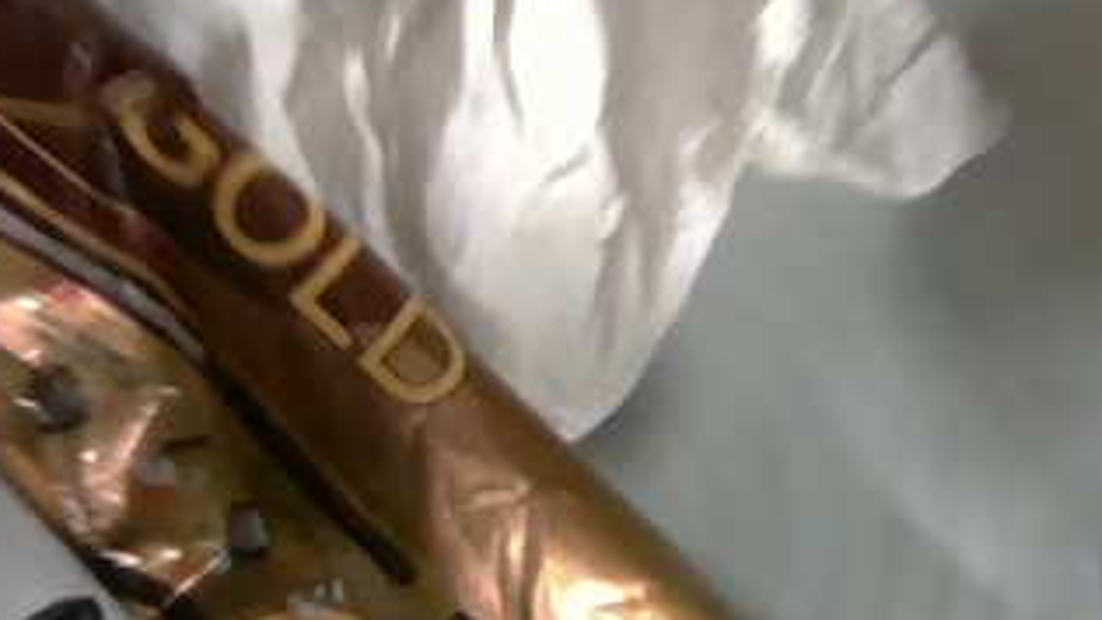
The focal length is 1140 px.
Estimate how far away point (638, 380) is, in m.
0.131
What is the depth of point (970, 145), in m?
0.136
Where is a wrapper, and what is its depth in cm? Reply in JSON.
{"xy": [229, 408], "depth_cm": 8.7}
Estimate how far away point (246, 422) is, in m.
0.087
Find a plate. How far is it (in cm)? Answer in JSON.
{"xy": [1030, 394], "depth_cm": 14.1}
